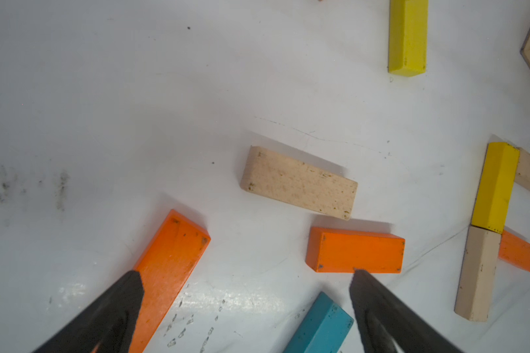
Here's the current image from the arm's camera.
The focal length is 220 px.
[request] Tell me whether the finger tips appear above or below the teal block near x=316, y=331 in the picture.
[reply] Above.
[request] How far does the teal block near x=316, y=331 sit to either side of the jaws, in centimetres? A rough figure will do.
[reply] Right: 5 centimetres.
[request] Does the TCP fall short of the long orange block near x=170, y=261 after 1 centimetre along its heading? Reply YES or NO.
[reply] YES.
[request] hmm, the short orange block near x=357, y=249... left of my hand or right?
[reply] Right.
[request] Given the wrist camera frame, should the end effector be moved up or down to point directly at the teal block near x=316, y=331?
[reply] Down.
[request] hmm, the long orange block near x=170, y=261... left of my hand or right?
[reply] Left.
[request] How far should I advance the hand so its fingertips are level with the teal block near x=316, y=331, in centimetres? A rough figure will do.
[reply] 3 centimetres.
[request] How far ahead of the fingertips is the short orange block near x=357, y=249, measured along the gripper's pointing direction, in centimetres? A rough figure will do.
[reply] 6 centimetres.
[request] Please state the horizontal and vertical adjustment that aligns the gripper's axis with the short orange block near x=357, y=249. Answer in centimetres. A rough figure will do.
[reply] Right: 9 centimetres and down: 5 centimetres.
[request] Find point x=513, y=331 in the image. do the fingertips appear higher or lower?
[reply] Higher.
